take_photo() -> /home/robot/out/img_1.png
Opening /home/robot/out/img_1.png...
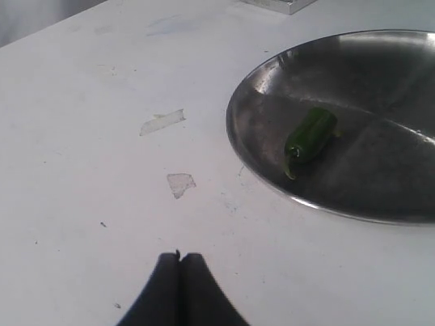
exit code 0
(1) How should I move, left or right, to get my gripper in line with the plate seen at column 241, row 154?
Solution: right
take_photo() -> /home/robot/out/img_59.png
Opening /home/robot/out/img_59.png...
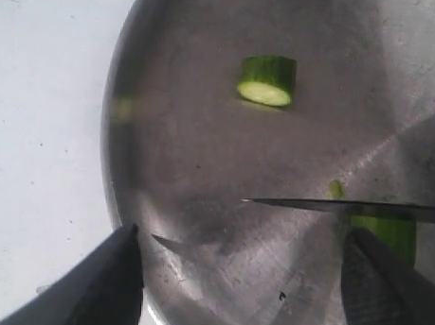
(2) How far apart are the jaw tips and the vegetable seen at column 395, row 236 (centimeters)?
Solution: 7.6
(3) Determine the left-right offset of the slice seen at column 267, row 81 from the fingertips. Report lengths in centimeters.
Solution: 1.0 right
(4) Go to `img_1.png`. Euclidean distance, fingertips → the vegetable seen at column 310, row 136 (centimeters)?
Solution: 22.1
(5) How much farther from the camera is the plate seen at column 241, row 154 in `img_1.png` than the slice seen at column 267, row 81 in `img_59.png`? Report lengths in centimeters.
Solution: 15.8
